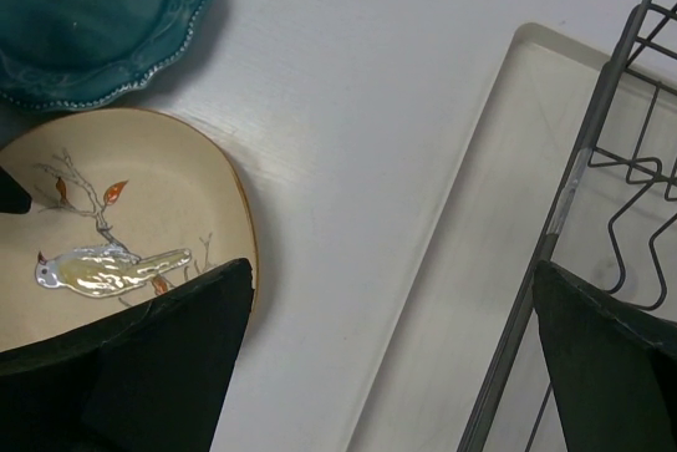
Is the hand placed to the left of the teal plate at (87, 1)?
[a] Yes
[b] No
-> [b] No
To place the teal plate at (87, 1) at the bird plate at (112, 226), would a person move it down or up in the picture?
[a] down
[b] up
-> [a] down
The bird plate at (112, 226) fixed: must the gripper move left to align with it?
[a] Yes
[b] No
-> [a] Yes
